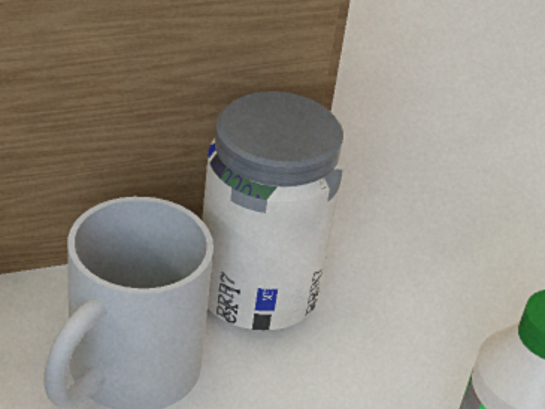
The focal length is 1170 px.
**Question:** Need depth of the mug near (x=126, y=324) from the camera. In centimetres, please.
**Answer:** Looks like 52.0 centimeters.

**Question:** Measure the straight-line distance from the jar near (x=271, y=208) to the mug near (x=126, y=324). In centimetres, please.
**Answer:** It comes to 8.9 centimeters.

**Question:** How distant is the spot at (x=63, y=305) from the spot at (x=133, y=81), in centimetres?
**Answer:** ~12.6 centimeters

